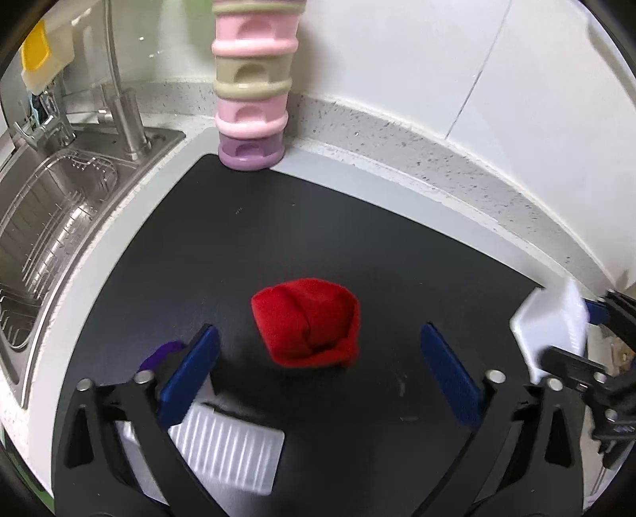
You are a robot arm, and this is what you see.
- Quick check: how far is the crumpled red cloth at [308, 326] from the ribbed white lid at [227, 449]?
(1) 101 millimeters
(2) 58 millimeters
(3) 176 millimeters
- 1
- Camera distance of point [322, 150]?
(1) 272 millimeters
(2) 182 millimeters
(3) 121 millimeters
- 1
- Tell me whether the ribbed white lid at [227, 449] is closer to the camera than point [245, 159].
(1) Yes
(2) No
- 1
